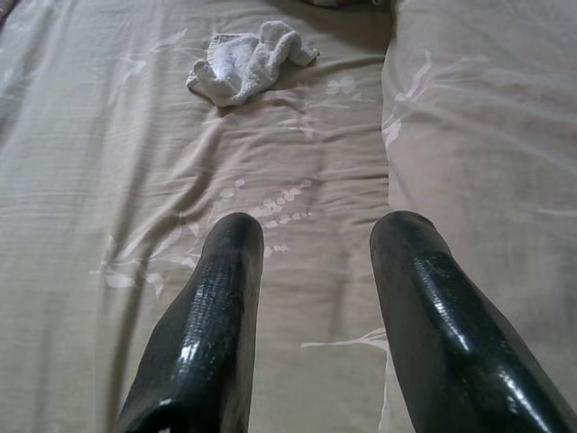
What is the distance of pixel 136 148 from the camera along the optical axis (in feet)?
1.619

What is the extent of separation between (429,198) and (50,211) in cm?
43.5

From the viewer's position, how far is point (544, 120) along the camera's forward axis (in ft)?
1.011

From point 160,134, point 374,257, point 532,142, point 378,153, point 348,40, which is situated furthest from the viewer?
point 348,40

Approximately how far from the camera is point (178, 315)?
0.204 feet

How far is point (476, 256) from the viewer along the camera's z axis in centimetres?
25.4

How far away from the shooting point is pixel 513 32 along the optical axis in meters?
0.383

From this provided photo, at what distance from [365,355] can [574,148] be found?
24.3cm

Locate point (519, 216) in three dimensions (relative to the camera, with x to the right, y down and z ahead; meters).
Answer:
(0.168, 0.001, 0.262)

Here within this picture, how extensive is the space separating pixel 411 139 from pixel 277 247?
17.9 cm

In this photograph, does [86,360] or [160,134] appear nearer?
[86,360]

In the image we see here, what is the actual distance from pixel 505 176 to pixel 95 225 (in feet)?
1.396

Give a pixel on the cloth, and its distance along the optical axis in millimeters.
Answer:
(248, 62), 548 millimeters

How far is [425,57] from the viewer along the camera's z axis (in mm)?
408

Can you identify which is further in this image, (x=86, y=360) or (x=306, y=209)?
(x=306, y=209)

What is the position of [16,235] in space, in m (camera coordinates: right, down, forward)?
(-0.321, 0.025, 0.429)

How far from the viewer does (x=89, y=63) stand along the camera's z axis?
1.985 feet

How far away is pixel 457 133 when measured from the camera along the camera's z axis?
324 mm
